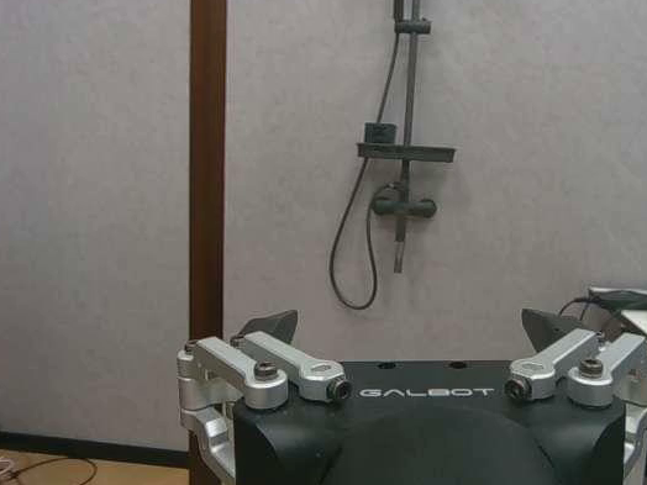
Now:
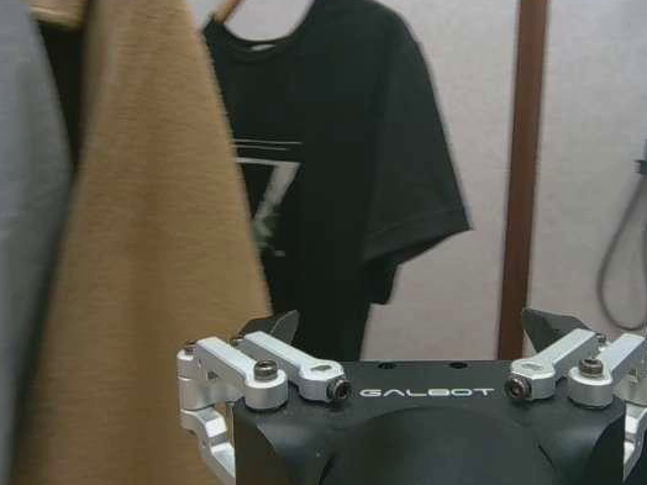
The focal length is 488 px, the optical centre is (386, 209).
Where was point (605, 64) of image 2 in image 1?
[328, 48]
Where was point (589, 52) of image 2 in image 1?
[312, 34]
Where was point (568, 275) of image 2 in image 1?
[302, 260]
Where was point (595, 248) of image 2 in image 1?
[325, 231]
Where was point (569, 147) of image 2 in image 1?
[297, 130]
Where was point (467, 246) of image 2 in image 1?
hidden
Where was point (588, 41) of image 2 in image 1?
[311, 23]
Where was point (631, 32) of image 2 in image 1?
[350, 18]
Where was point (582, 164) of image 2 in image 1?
[310, 148]
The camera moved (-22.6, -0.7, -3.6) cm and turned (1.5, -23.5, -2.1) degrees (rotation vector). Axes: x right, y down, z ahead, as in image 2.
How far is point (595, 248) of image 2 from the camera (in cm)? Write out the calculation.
Same point in image 1: (325, 231)
Lens distortion: small
With the camera's turn undone = (325, 231) rotated by (-1.5, 23.5, 2.1) degrees = (528, 246)
Parallax in x = 528 - 595 = -67 px
Pixels from centre = 528 - 386 = 142 px
Depth = (focal length * move right - pixels from centre * move ahead) / parallax = (488 * (-22.6) - 142 * (-3.6)) / (-67) = (-11028.8 - (-511.2)) / (-67) = -10517.6 / (-67) = 157.0 cm
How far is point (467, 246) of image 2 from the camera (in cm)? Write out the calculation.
Same point in image 1: hidden, so can't triangulate
Estimated depth: about 174.1 cm
